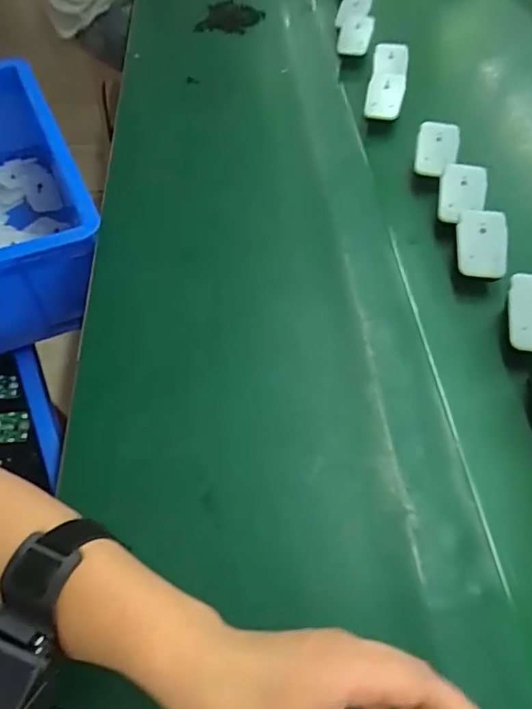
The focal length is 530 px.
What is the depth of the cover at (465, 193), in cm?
53.1
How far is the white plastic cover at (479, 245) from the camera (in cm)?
49.0
